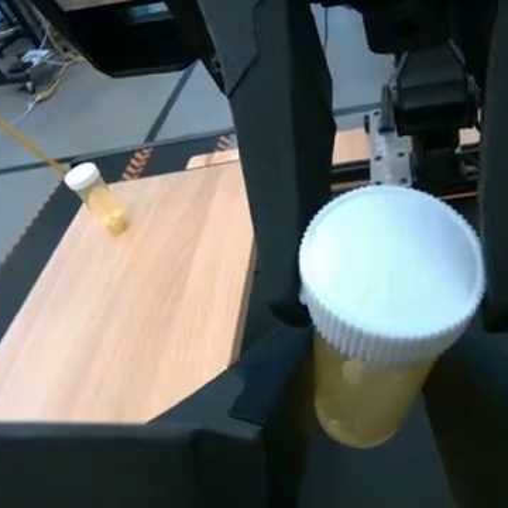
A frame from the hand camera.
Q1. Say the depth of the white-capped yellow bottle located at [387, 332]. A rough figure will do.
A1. 0.06 m

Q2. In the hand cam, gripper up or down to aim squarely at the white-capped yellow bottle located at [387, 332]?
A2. Up

